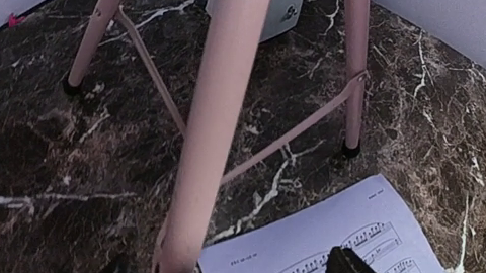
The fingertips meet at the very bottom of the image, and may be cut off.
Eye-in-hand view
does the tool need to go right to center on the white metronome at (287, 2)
Yes.
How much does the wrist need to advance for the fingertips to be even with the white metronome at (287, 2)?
36.8 cm from the fingertips.
